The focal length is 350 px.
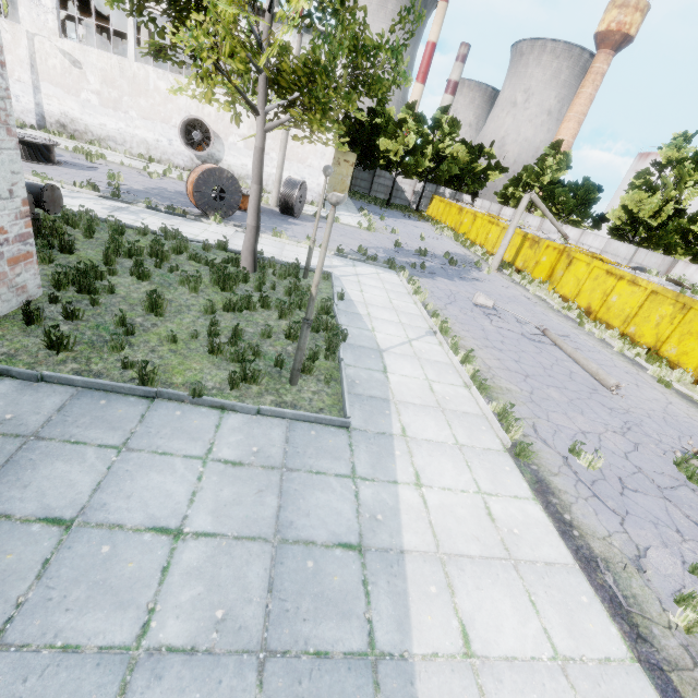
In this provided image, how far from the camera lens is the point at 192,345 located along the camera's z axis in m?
6.66

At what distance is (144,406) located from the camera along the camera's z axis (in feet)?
16.5

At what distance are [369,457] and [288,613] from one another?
7.76 feet

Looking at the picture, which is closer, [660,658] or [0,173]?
[660,658]

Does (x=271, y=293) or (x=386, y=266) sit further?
(x=386, y=266)

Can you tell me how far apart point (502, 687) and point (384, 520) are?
1.82m

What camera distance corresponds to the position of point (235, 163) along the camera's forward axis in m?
24.3

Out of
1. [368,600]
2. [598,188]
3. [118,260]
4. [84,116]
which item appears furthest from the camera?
[598,188]

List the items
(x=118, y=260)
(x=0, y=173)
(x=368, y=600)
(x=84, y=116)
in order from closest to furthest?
(x=368, y=600) → (x=0, y=173) → (x=118, y=260) → (x=84, y=116)

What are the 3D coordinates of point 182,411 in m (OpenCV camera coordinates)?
(-2.45, 0.92, 5.14)

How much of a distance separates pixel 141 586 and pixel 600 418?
31.7 ft

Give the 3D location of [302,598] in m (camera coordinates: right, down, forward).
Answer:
(-0.46, 2.46, 3.44)

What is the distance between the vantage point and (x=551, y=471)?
20.4 feet

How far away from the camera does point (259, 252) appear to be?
12.2 m

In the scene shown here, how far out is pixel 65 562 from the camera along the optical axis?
3188 mm

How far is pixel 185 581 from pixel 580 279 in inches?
856

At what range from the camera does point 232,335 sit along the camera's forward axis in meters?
6.80

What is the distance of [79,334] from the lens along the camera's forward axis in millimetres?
6047

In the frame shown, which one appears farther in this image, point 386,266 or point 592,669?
point 386,266

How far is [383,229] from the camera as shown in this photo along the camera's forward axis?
25.4 meters

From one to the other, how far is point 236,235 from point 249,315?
7.18 metres

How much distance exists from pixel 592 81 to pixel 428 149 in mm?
61239

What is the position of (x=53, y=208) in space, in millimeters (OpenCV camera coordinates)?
(-7430, -3529, 8789)
